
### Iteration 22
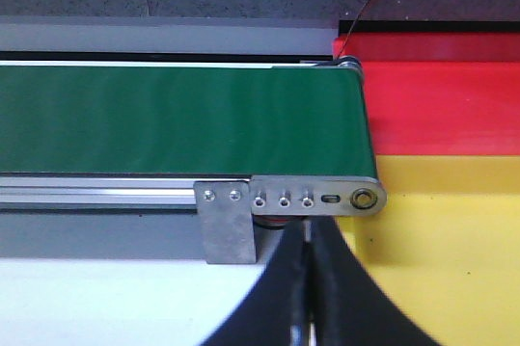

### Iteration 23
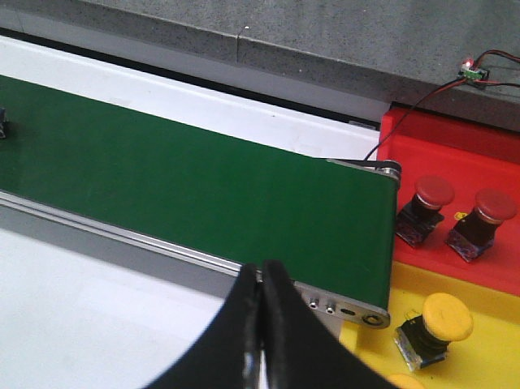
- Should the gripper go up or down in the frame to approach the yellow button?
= down
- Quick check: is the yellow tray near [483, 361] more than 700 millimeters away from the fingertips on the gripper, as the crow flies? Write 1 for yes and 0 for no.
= 0
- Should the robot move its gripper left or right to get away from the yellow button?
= left
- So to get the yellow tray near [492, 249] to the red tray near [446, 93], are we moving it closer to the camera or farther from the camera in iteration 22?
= farther
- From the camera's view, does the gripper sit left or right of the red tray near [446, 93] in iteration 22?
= left
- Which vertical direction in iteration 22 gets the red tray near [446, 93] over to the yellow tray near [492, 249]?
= down
